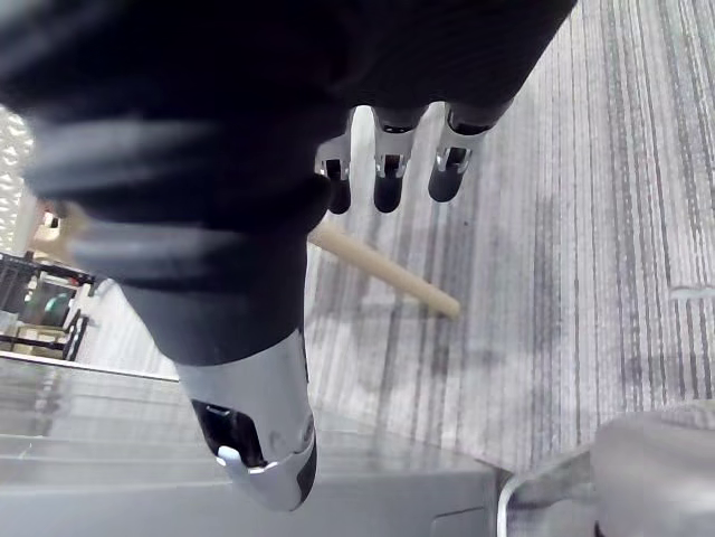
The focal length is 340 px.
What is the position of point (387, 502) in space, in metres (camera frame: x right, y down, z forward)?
(0.026, 0.143, 0.219)

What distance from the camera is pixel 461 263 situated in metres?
0.444

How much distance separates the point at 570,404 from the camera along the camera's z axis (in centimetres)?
31.1

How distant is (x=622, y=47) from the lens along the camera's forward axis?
14.93 inches

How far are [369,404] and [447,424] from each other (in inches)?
4.93

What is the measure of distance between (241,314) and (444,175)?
12.5 cm

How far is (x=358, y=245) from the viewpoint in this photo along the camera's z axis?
323 mm

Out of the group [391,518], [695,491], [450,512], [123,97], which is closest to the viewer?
[123,97]

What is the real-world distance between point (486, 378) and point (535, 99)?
14.42 inches

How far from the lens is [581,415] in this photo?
0.303m

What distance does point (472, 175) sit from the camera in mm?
481

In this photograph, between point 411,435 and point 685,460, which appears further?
point 411,435

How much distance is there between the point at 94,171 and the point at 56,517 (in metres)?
0.139

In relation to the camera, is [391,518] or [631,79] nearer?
[391,518]

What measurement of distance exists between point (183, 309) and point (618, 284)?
382 mm

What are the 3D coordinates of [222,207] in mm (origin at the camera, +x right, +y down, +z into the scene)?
(-17, -10, 46)

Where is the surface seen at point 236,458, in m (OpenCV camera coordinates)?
(-0.021, 0.033, 0.063)

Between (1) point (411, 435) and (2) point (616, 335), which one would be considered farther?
(1) point (411, 435)

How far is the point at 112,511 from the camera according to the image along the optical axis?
127 mm

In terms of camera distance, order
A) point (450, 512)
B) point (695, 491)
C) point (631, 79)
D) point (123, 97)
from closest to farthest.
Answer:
point (123, 97) < point (695, 491) < point (450, 512) < point (631, 79)

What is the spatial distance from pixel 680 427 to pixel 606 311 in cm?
15.8

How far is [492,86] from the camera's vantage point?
0.069 meters

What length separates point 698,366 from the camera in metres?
0.258
